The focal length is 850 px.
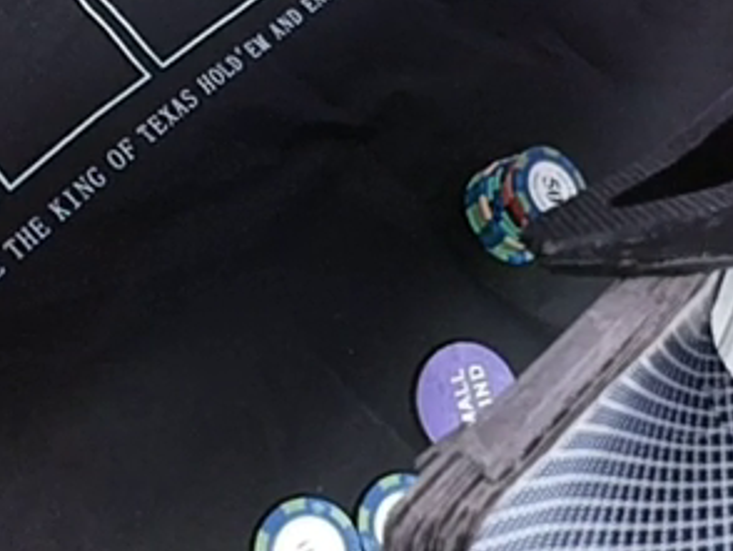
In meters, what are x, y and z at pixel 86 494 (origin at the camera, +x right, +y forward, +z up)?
(-0.088, 0.252, -0.069)

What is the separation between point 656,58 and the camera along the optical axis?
18.26 inches

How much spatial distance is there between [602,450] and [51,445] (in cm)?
19.5

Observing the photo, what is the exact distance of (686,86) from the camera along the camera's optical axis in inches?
18.50

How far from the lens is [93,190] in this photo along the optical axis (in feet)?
0.92

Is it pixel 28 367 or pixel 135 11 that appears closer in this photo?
pixel 28 367

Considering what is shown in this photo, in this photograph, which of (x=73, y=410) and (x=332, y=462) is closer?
(x=73, y=410)

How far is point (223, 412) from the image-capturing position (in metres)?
0.28

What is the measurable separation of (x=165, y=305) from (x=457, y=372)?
0.12 m

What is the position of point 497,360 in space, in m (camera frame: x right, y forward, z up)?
(0.052, 0.338, -0.034)

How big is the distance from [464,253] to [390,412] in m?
0.08

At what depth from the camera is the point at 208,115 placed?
0.31 meters

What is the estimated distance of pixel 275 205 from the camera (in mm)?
314

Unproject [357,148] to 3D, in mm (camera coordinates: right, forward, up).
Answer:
(-4, 340, 51)

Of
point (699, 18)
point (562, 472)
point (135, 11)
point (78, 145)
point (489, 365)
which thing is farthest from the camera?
point (699, 18)

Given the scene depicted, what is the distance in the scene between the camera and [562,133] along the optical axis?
0.40m

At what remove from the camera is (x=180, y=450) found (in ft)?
0.89

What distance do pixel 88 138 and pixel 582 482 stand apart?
231 mm

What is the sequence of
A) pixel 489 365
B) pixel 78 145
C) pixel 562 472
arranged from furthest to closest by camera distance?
1. pixel 489 365
2. pixel 78 145
3. pixel 562 472

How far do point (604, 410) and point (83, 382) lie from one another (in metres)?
0.20

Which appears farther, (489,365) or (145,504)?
(489,365)

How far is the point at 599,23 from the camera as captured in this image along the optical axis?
445mm

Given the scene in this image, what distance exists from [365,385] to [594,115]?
201mm
